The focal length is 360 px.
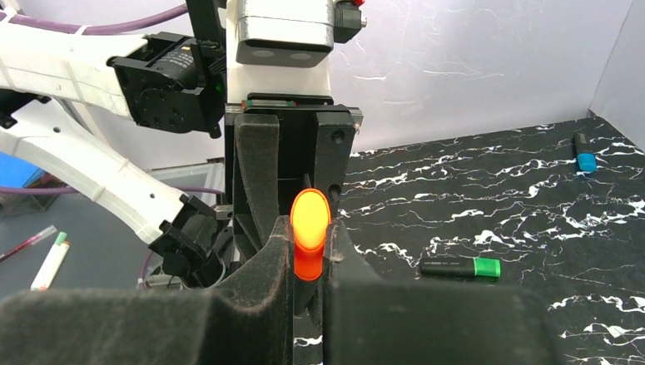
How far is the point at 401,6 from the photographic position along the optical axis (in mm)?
592

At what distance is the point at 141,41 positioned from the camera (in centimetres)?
29.9

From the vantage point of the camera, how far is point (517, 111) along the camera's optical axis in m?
0.748

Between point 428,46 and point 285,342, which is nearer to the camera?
point 285,342

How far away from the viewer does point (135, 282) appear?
1.880ft

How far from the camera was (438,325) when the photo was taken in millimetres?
32

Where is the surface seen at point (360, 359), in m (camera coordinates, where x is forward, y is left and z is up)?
(0.030, -0.003, -0.015)

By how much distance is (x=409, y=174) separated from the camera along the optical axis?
67.1 cm

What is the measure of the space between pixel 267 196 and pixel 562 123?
75.4 cm

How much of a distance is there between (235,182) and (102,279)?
1.664 feet

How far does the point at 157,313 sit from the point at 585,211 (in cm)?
67.9

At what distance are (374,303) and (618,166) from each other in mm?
779

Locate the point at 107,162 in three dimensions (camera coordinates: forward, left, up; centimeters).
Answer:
(42.0, 24.7, 2.3)

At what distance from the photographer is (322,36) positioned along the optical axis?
0.156 m

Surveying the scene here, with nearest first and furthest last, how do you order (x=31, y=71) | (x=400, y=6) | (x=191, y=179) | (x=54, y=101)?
(x=31, y=71) → (x=54, y=101) → (x=400, y=6) → (x=191, y=179)

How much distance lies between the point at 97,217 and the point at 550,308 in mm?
768

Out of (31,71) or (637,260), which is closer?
(31,71)

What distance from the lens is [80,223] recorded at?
691mm

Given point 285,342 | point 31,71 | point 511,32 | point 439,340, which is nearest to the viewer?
point 439,340

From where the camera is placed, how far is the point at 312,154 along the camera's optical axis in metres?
0.202

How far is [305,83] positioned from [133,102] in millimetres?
166

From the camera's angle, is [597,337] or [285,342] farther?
[597,337]

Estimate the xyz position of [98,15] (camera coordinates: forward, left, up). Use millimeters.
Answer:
(572, 351, 262)
